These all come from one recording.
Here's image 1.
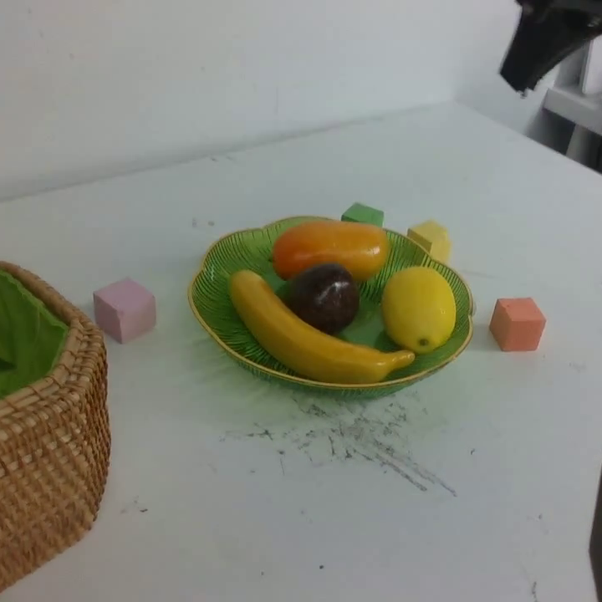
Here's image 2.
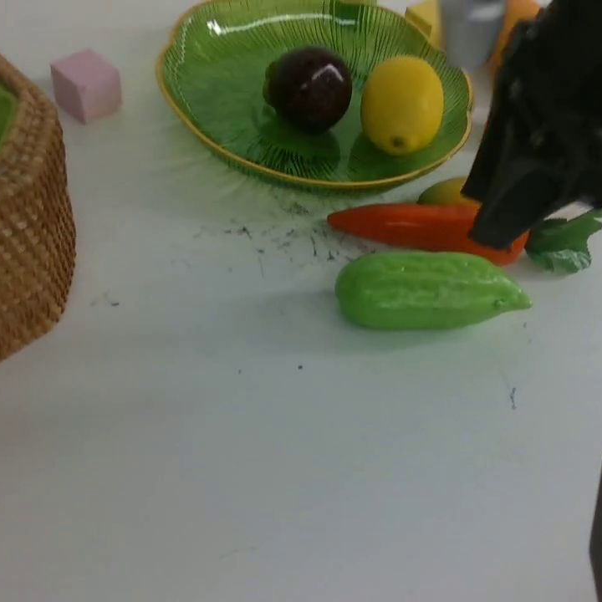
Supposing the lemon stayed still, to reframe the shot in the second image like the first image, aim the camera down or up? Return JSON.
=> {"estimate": "up"}
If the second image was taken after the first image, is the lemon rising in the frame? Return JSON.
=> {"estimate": "yes"}
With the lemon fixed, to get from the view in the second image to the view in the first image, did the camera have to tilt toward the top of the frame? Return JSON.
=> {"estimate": "yes"}
